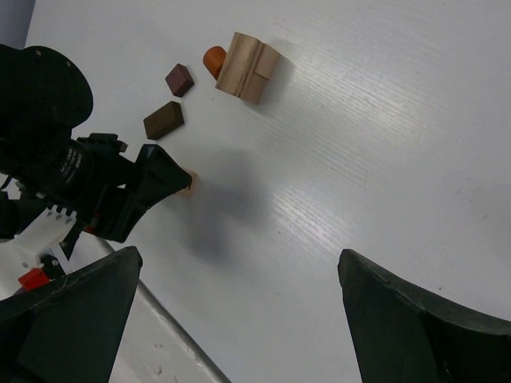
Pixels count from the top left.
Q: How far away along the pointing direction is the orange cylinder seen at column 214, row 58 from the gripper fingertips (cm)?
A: About 30.3 cm along the axis.
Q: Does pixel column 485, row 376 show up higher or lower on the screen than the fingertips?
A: In the image, pixel column 485, row 376 appears lower than the fingertips.
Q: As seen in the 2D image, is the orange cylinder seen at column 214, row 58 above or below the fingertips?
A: In the 2D image, the orange cylinder seen at column 214, row 58 is above the fingertips.
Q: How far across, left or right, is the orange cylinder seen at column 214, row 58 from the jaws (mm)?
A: 38 mm left, roughly.
